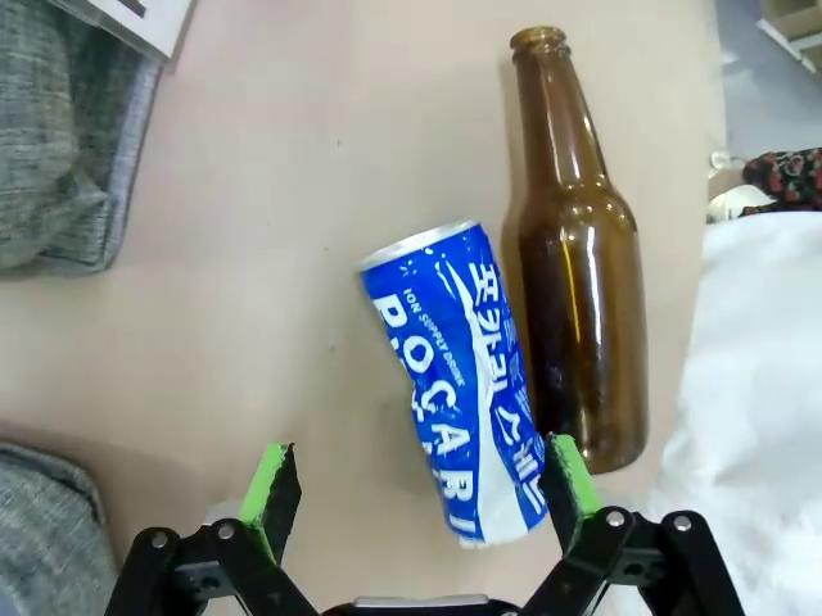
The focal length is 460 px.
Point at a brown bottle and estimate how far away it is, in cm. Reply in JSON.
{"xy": [578, 227], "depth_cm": 17.1}
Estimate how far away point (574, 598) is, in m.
0.07
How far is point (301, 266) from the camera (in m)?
0.19
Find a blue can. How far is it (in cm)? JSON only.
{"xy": [434, 289], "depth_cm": 15.7}
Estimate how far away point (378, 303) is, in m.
0.17
